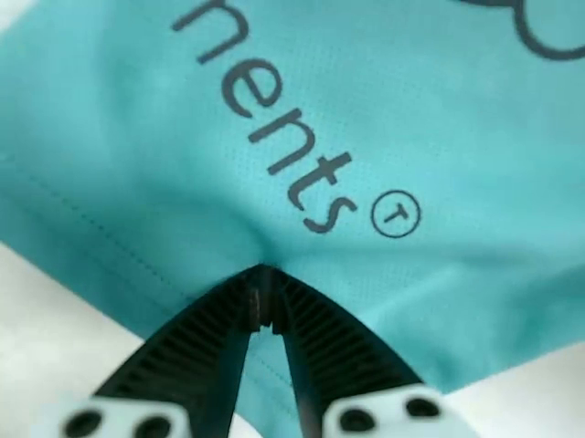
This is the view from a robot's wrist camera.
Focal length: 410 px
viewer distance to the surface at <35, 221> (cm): 10.4
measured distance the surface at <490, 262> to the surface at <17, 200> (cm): 12.6
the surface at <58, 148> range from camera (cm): 9.8
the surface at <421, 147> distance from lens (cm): 10.4
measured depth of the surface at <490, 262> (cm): 11.9
